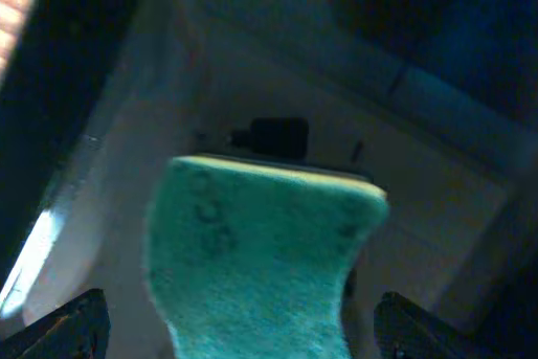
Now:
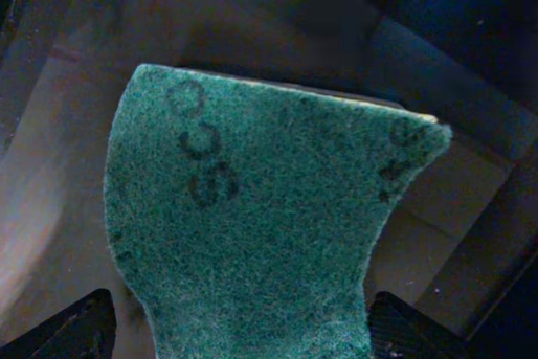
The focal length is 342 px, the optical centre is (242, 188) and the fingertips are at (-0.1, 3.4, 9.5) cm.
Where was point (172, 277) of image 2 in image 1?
[191, 307]
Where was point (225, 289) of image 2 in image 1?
[228, 316]
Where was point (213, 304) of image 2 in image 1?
[219, 326]
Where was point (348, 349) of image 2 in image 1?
out of view
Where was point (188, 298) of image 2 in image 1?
[202, 322]
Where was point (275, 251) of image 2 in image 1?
[264, 289]
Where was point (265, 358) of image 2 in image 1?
out of view
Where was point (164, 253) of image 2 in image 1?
[185, 289]
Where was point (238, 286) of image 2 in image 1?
[237, 314]
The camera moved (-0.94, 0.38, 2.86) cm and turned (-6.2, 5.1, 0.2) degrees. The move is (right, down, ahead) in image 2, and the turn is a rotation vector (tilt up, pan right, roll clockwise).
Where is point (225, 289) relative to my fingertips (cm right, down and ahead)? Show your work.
Match in image 1: (228, 316)
Lens distortion: small
Corrected for the turn = (228, 316) rotated by (6.2, -5.1, -0.2) degrees = (199, 276)
Parallax in x = 199 - 225 = -26 px
Pixels from centre = 199 - 242 = -43 px
Depth = (focal length · move right - pixels from centre · move ahead) / parallax = (342 · (-0.94) - (-43) · 2.86) / (-26) = (-321.48 - (-122.98)) / (-26) = -198.5 / (-26) = 7.6 cm
Right of the camera = (x - centre x) · depth / focal length = (225 - 242) · 7.6 / 342 = -0.4 cm
Down from the camera = (y - centre y) · depth / focal length = (289 - 188) · 7.6 / 342 = 2.2 cm
Offset = (right, down, depth) - fingertips = (-0.4, 2.2, 7.6) - (-0.1, 3.4, 9.5) = (-0.3, -1.2, -1.9) cm
Between the fingers? no
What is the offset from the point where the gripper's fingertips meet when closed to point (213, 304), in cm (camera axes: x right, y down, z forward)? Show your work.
Match in image 1: (219, 326)
Lens distortion: small
Corrected for the turn = (219, 326) rotated by (6.2, -5.1, -0.2) degrees = (190, 286)
Parallax in x = 190 - 213 = -23 px
Pixels from centre = 190 - 242 = -52 px
Depth = (focal length · move right - pixels from centre · move ahead) / parallax = (342 · (-0.94) - (-52) · 2.86) / (-23) = (-321.48 - (-148.72)) / (-23) = -172.76 / (-23) = 7.5 cm
Right of the camera = (x - centre x) · depth / focal length = (213 - 242) · 7.5 / 342 = -0.6 cm
Down from the camera = (y - centre y) · depth / focal length = (304 - 188) · 7.5 / 342 = 2.5 cm
Offset = (right, down, depth) - fingertips = (-0.6, 2.5, 7.5) - (-0.1, 3.4, 9.5) = (-0.5, -0.9, -2.0) cm
Between the fingers? maybe
